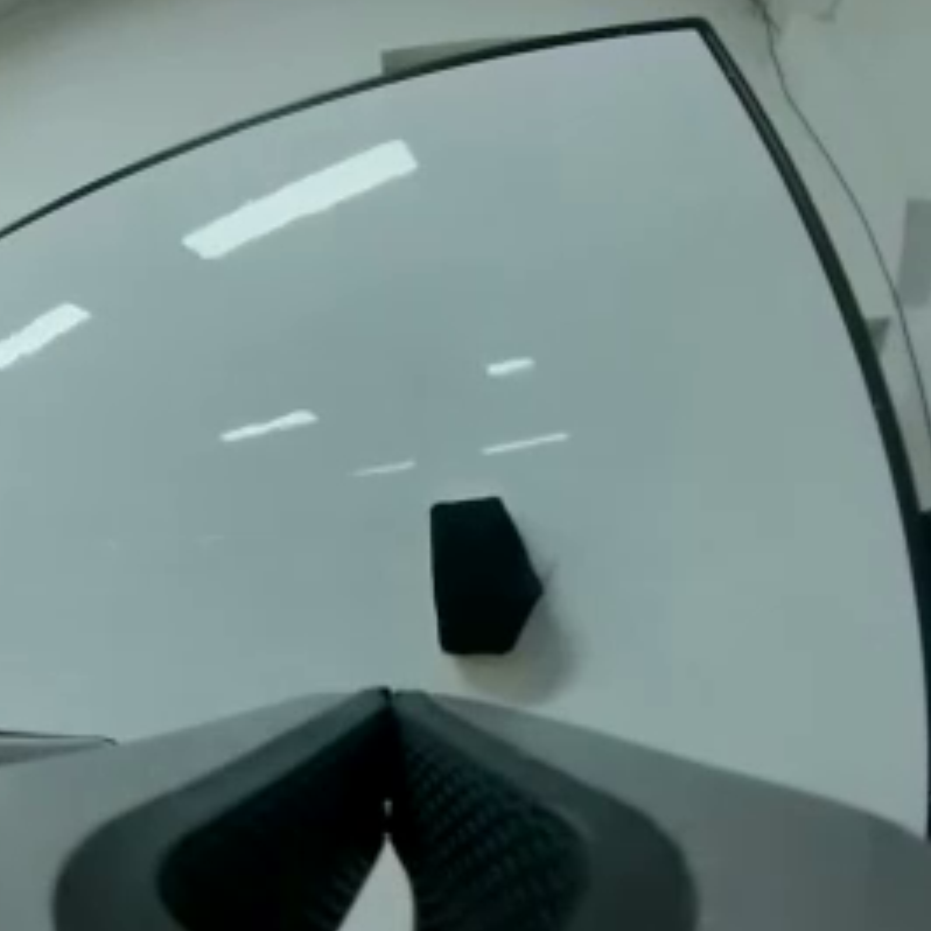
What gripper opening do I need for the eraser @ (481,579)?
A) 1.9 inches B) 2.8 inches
B
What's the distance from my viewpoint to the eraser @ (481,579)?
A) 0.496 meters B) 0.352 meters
B
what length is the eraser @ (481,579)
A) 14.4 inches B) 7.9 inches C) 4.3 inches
C
